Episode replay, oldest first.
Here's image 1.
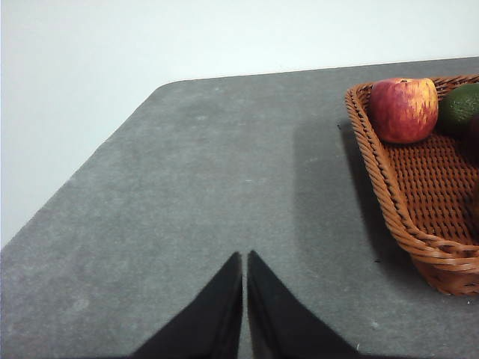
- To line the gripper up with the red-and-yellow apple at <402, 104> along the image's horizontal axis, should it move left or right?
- right
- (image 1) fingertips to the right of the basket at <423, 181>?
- no
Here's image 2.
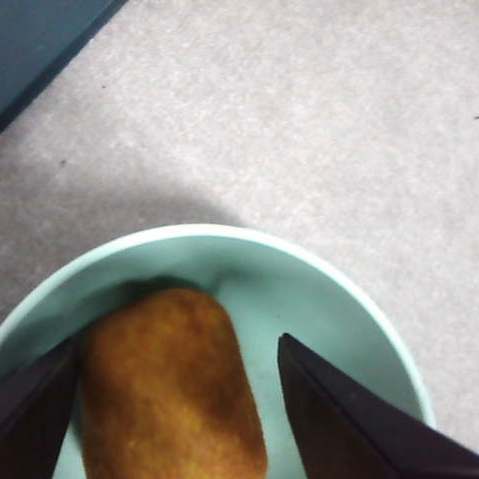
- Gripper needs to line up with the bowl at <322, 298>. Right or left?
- right
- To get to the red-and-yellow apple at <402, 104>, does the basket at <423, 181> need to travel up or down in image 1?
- up
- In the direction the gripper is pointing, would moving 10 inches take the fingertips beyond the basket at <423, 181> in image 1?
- yes
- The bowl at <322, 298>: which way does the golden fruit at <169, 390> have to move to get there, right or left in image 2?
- right
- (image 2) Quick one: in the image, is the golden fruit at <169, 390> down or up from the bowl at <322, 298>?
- down
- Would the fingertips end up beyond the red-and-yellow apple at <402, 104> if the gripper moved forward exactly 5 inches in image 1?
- no
